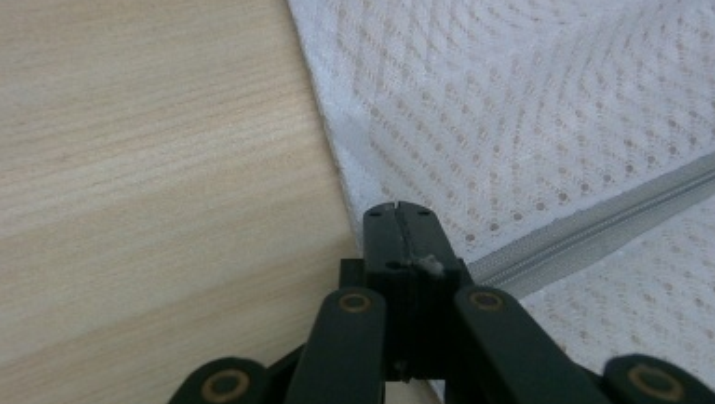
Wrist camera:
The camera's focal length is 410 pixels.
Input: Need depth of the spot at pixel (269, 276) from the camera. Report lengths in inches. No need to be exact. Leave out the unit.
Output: 4
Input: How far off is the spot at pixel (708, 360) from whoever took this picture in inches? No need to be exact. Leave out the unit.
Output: 5
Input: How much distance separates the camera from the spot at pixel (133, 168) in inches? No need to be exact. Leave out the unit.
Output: 4
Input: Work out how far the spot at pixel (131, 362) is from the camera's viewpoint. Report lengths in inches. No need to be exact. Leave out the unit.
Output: 4
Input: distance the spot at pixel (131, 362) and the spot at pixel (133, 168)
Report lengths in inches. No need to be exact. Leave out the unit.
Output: 2
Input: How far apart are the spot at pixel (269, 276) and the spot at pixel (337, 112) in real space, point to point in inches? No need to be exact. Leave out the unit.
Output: 2
